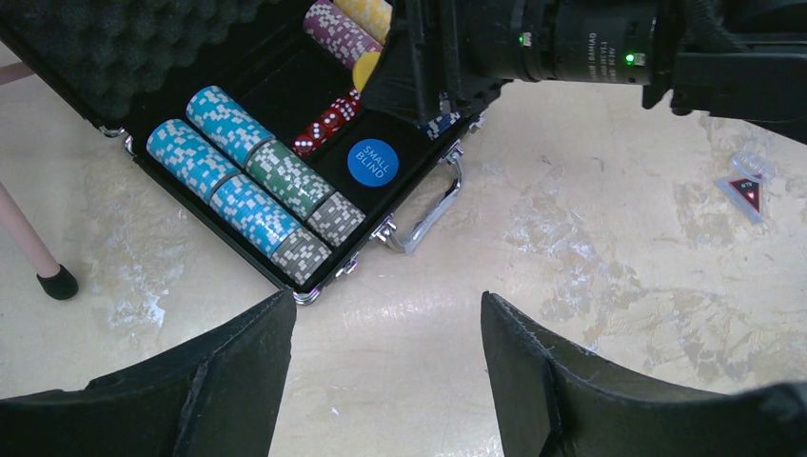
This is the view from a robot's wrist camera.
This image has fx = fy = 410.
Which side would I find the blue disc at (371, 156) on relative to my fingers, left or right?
left
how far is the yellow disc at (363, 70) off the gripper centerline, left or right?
2.9 centimetres left
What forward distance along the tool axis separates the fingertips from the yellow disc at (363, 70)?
about 23.7 centimetres
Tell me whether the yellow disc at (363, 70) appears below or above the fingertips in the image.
above
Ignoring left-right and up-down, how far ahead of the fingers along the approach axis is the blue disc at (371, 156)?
about 24.1 centimetres
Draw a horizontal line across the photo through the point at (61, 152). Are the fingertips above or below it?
below
